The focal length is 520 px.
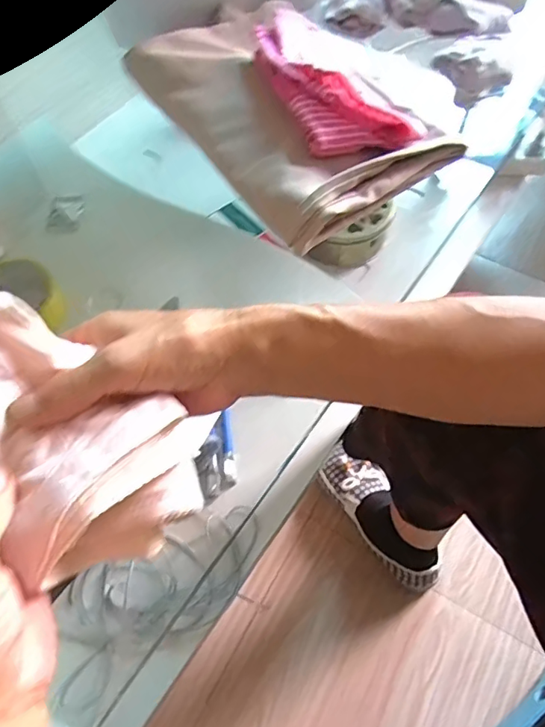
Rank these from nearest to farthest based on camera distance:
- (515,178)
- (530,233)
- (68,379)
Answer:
1. (68,379)
2. (515,178)
3. (530,233)

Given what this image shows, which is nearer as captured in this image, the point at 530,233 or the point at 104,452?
the point at 104,452

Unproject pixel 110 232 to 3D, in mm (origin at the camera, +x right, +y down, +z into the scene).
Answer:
(-215, -174, 693)

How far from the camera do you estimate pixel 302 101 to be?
0.45 meters

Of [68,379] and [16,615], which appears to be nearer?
[16,615]

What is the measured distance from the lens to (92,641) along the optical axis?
1.496 feet

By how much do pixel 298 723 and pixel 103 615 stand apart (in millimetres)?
353

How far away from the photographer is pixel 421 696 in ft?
2.20

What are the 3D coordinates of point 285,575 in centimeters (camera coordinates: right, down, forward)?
(1.8, 29.9, 73.7)

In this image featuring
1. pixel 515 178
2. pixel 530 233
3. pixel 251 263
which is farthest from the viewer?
pixel 530 233

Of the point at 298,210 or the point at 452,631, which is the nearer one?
the point at 298,210

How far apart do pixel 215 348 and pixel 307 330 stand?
0.171 ft

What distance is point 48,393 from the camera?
26.1cm

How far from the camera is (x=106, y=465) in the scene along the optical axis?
0.832ft

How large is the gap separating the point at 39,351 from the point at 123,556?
121 millimetres

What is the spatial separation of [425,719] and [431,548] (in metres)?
0.21

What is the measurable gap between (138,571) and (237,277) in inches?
14.71

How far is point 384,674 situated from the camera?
68.8 cm

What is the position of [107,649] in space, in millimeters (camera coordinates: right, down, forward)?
(-142, 246, 450)

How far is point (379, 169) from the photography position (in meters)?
0.44

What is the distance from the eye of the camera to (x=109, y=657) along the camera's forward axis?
0.45 m

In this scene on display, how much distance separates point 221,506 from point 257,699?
33.4 cm

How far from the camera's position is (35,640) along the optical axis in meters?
0.25
